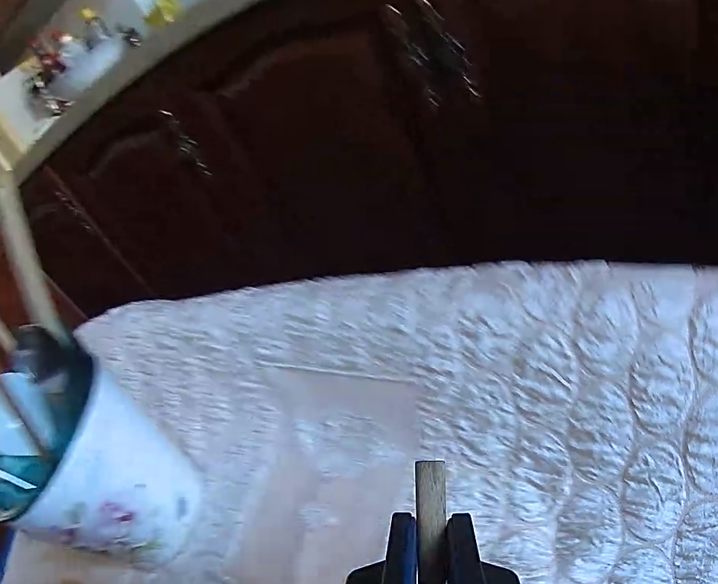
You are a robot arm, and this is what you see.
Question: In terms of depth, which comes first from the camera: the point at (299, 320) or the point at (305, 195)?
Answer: The point at (299, 320)

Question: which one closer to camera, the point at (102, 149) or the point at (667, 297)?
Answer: The point at (667, 297)

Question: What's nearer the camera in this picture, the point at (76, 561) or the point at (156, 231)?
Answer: The point at (76, 561)

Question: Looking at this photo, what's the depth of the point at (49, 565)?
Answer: 0.301 meters

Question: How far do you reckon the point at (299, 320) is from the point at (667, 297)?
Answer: 0.201 meters

